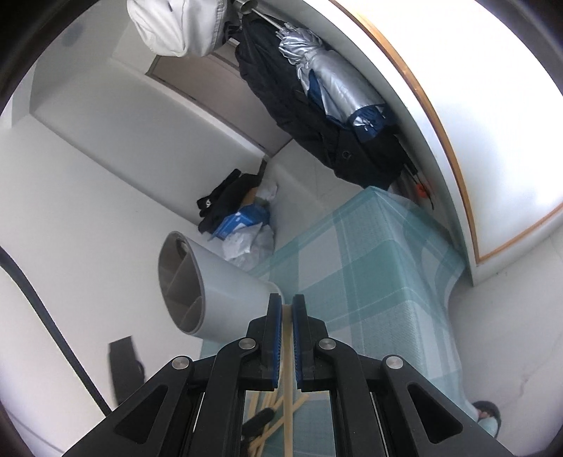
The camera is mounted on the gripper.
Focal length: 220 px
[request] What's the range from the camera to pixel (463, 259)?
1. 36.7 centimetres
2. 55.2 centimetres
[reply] 1. 36.7 centimetres
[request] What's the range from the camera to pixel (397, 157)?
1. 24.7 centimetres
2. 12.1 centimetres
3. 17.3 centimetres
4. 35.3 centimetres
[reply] 4. 35.3 centimetres
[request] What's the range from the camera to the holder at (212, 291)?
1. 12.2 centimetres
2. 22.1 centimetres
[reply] 2. 22.1 centimetres
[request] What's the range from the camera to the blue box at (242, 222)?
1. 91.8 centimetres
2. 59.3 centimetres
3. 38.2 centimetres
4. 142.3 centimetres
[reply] 4. 142.3 centimetres
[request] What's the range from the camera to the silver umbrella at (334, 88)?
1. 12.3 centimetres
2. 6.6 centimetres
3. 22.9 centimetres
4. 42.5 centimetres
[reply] 3. 22.9 centimetres
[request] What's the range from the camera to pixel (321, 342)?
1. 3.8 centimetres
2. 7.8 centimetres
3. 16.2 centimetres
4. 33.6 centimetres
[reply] 2. 7.8 centimetres
